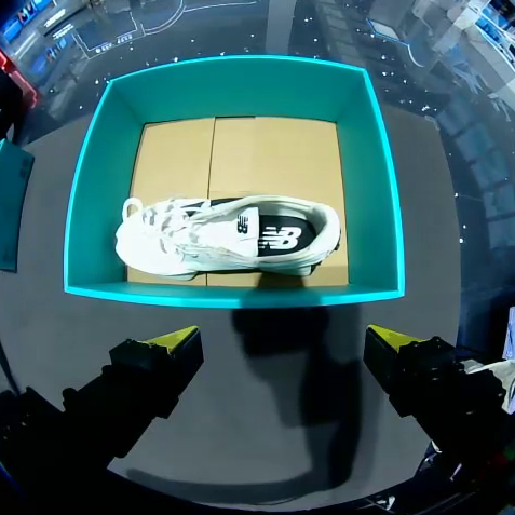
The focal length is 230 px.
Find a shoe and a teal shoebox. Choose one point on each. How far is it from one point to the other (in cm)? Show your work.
Shoe: at (172, 238), depth ≈ 23.0 cm
Teal shoebox: at (233, 85), depth ≈ 26.4 cm
Offset in the image plane ≈ 23.0 cm
Depth offset = 26.4 - 23.0 = 3.4 cm
Straight-line distance = √(offset in the image plane² + depth offset²) = √(23.0² + 3.4²) = 23.2 cm
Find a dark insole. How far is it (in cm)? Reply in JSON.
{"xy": [284, 234], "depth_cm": 28.8}
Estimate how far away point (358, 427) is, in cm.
31.9
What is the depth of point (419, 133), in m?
0.394
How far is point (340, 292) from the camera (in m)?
0.226
